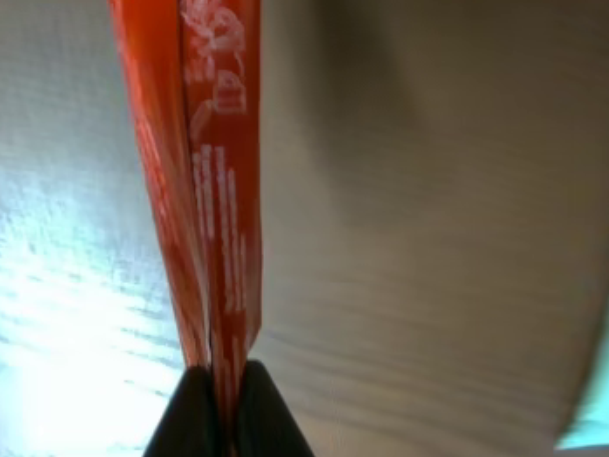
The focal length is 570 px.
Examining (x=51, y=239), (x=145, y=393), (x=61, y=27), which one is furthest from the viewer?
(x=145, y=393)

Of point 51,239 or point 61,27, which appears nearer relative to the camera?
point 61,27

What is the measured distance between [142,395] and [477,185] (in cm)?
14.2

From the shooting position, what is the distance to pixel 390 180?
0.645 feet

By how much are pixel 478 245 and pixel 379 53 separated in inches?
2.98

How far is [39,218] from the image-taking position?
0.18m

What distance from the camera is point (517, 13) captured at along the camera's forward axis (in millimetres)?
185

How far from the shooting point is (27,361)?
200 millimetres

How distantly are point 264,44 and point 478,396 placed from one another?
0.15 m

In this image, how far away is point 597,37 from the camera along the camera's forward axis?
0.626ft

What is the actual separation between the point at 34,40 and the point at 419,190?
5.34 inches

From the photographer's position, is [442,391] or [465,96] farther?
[442,391]

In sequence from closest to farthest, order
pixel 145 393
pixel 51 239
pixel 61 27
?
pixel 61 27
pixel 51 239
pixel 145 393

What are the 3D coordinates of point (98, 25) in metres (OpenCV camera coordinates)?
(-0.064, -0.064, 0.167)

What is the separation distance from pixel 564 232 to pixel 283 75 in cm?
11.2

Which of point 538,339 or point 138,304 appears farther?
point 538,339

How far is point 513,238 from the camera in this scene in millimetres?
210

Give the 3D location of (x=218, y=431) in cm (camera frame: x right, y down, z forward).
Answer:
(-1.1, 2.6, 7.3)

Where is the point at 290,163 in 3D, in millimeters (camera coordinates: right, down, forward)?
(-5, -22, 190)

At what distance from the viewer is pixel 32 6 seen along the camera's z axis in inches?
6.37

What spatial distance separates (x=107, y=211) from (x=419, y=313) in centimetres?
11.7

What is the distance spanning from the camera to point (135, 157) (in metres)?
0.18

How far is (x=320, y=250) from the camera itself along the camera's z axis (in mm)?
202
